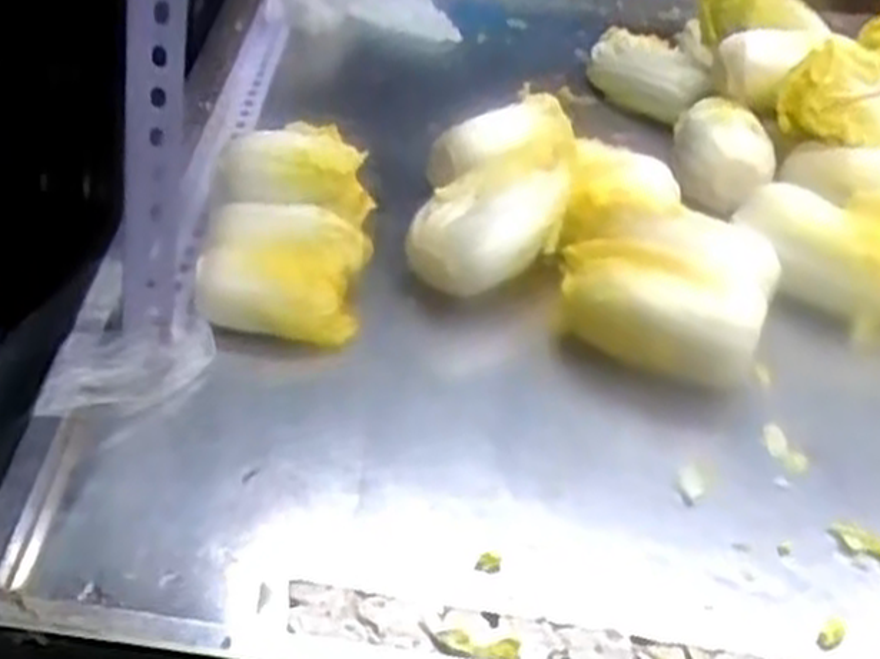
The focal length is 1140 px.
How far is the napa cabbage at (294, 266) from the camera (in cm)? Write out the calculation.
Opposite edges: (197, 262), (367, 262)
Physical size ≈ 11.7 cm
Size in pixels = 367 - 197 = 170 px
Depth = focal length * physical size / size in pixels = 1140 * 11.7 / 170 = 78.5 cm
